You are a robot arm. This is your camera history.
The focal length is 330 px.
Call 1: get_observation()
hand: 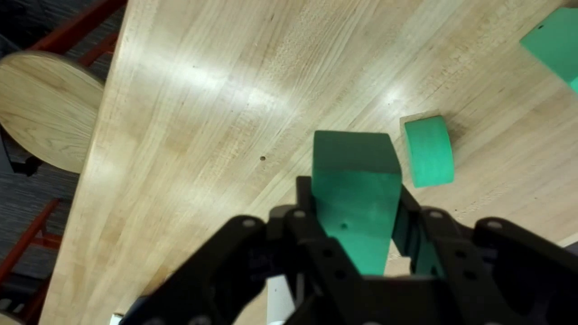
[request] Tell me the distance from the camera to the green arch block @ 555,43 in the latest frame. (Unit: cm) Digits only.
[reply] 25.0
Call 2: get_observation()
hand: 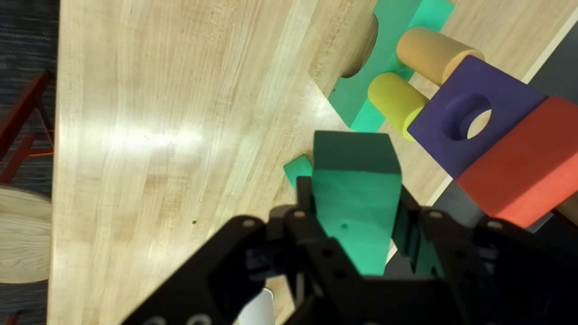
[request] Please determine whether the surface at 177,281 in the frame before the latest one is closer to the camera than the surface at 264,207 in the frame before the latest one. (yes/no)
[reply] Yes.
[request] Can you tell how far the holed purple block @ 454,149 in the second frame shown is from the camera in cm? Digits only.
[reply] 24.4
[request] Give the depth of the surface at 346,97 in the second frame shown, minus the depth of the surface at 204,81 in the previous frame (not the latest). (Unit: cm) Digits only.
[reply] 6.1
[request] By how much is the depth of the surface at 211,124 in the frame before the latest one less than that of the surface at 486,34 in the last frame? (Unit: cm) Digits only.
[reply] 6.9
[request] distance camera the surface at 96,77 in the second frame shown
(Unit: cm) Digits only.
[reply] 35.1
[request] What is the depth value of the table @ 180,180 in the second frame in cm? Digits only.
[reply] 45.1
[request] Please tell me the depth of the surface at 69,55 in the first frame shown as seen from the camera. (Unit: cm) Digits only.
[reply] 141.6
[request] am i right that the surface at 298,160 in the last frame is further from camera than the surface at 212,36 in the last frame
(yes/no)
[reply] Yes.
